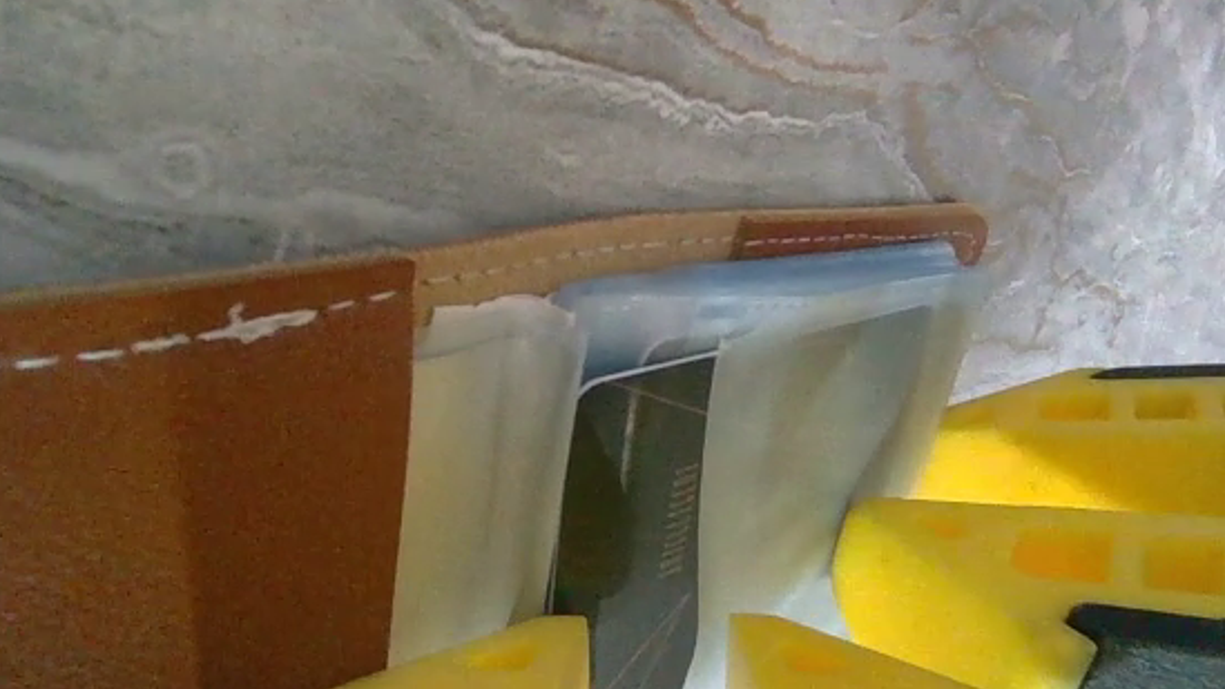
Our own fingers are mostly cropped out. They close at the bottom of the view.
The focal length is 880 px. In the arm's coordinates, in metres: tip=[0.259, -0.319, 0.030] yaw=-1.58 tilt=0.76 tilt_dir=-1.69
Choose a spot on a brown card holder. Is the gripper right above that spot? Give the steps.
Brown card holder: pixel (164, 464)
Where the gripper would land: (615, 629)
Offset right in the picture ≈ -0.035 m
Offset up in the picture ≈ 0.042 m
Picture right, in the arm's axes = (cos(yaw), sin(yaw)) = (cos(-1.58), sin(-1.58)) = (-0.009, -1.000)
Picture up, in the arm's axes = (-sin(yaw), cos(yaw)) = (1.000, -0.009)
Move = offset right · picture right + offset up · picture up = -0.035 · (-0.009, -1.000) + 0.042 · (1.000, -0.009) = (0.042, 0.035) m
Goal = tip + move = (0.259, -0.319) + (0.042, 0.035) = (0.301, -0.284) m
Length of the move = √(0.042² + 0.035²) = 0.055 m
Lined up (within 0.02 m)? 0.055 ≥ 0.02, so no
